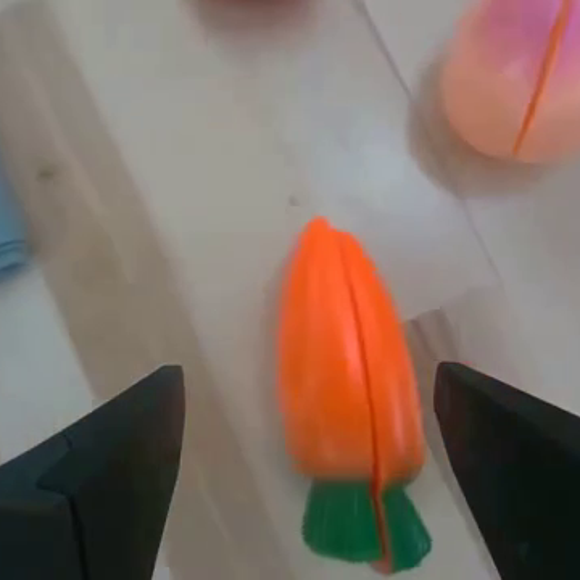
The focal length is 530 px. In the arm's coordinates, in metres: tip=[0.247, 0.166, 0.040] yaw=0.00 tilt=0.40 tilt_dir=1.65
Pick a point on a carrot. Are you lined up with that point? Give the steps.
Carrot: pixel (353, 395)
Spot straight below the gripper: (305, 370)
Gap right in the picture ≈ 0.012 m
Gap up in the picture ≈ -0.006 m
Picture right, in the arm's axes = (cos(yaw), sin(yaw)) = (cos(0.00), sin(0.00)) = (1.000, 0.000)
Picture up, in the arm's axes = (-sin(yaw), cos(yaw)) = (0.000, 1.000)
Move = gap right × picture right + gap up × picture up = 0.012 × (1.000, 0.000) + (-0.006) × (0.000, 1.000) = (0.012, -0.006) m
New position = tip + move = (0.247, 0.166) + (0.012, -0.006) = (0.259, 0.160) m
Distance to move = √(0.012² + (-0.006)²) = 0.013 m
Lined up (within 0.02 m)? 0.013 < 0.02, so yes
